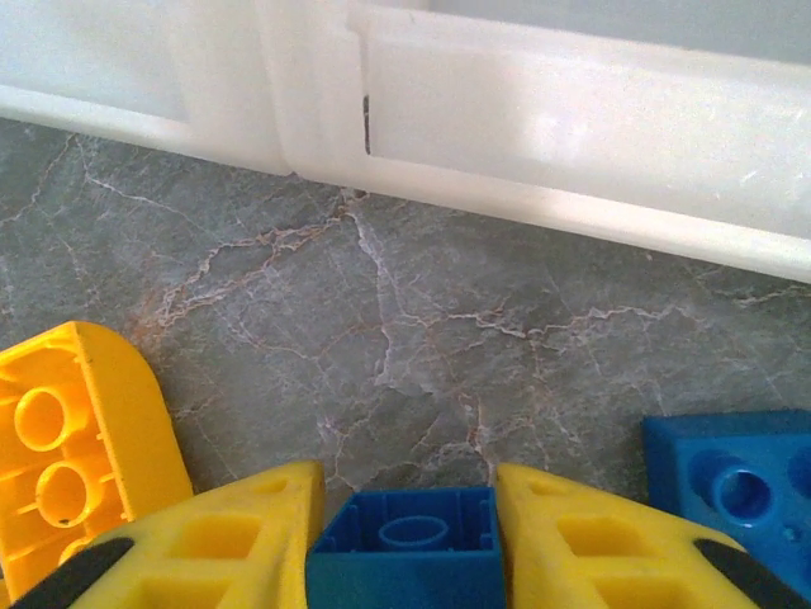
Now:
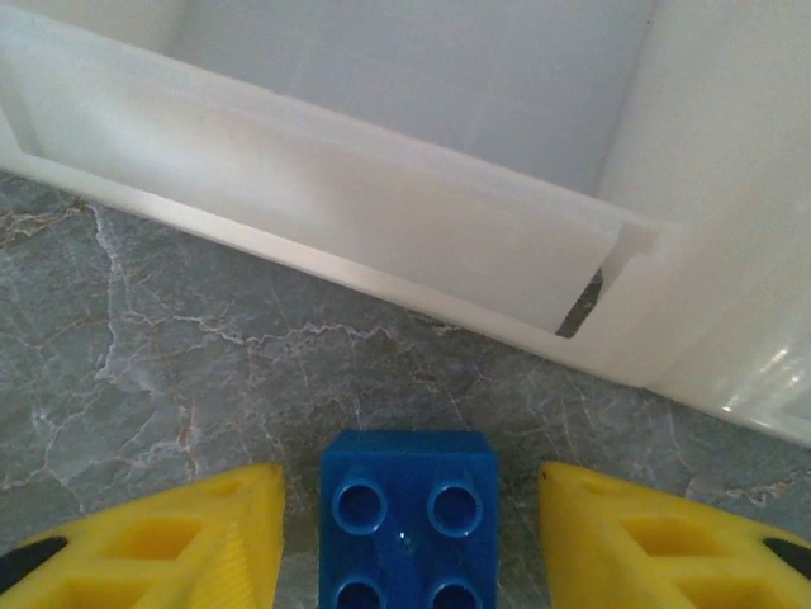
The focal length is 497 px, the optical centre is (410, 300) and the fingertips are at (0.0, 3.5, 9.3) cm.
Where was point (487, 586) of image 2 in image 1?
out of view
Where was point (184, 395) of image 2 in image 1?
[468, 394]
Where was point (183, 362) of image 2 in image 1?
[463, 360]
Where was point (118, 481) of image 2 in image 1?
[411, 485]
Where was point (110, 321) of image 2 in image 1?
[384, 326]
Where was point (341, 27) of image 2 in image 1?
out of view
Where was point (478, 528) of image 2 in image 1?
out of view
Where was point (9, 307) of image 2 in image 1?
[283, 321]
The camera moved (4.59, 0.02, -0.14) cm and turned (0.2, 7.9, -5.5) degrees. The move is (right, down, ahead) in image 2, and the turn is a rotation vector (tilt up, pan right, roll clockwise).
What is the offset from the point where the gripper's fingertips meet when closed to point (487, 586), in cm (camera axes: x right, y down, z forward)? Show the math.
Match in image 1: out of view, so can't triangulate
Estimated depth ≈ 8.5 cm
Right of the camera = (x − centre x) × depth / focal length = (487 − 410) × 8.5 / 497 = 1.3 cm
Down from the camera = (y − centre y) × depth / focal length = (586 − 300) × 8.5 / 497 = 4.9 cm
From the fingertips = (right, down, depth) − fingertips = (1.3, 4.9, 8.5) − (0.0, 3.5, 9.3) = (1.3, 1.4, -0.8) cm
Would closing now pinch that exact spot? yes
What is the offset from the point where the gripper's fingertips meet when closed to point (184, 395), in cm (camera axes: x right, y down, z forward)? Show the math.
Match in image 1: (468, 394)
Lens distortion: small
With the camera's turn undone = (468, 394) rotated by (-0.2, -7.9, 5.5) degrees = (390, 397)
Disparity in x = 390 − 184 = 206 px
Pixels from centre = 390 − 410 = -20 px
Depth = (focal length × move right − pixels from centre × move ahead) / disparity = (497 × 4.59 − (-20) × (-0.14)) / 206 = (2281.23 − 2.8) / 206 = 2278.43 / 206 = 11.1 cm
Right of the camera = (x − centre x) × depth / focal length = (184 − 410) × 11.1 / 497 = -5.0 cm
Down from the camera = (y − centre y) × depth / focal length = (395 − 300) × 11.1 / 497 = 2.1 cm
From the fingertips = (right, down, depth) − fingertips = (-5.0, 2.1, 11.1) − (0.0, 3.5, 9.3) = (-5.0, -1.4, 1.8) cm
Would closing now pinch that exact spot? no
